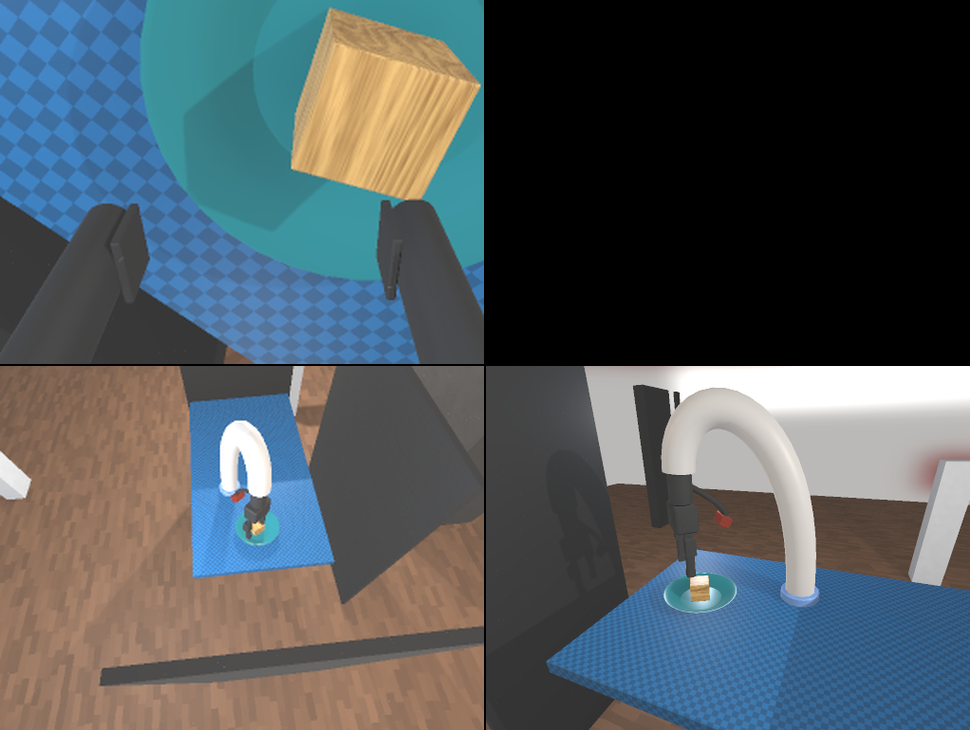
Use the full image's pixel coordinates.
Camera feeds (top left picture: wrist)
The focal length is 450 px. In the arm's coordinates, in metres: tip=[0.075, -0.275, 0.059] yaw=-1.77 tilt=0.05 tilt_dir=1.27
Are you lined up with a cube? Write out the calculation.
Cube: at (380, 107)
Going straight down, the gripper lands at: (278, 123)
Error right in the image ≈ 0.034 m
Error up in the image ≈ 0.028 m
Image right, in the arm's axes = (cos(yaw), sin(yaw)) = (cos(-1.77), sin(-1.77)) = (-0.198, -0.980)
Image up, in the arm's axes = (-sin(yaw), cos(yaw)) = (0.980, -0.198)
Move = error right × image right + error up × image up = 0.034 × (-0.198, -0.980) + 0.028 × (0.980, -0.198) = (0.021, -0.039) m
New position = tip + move = (0.075, -0.275) + (0.021, -0.039) = (0.096, -0.314) m
Length of the move = √(0.021² + (-0.039)²) = 0.044 m
Lined up (within 0.02 m)? 0.044 ≥ 0.02, so no
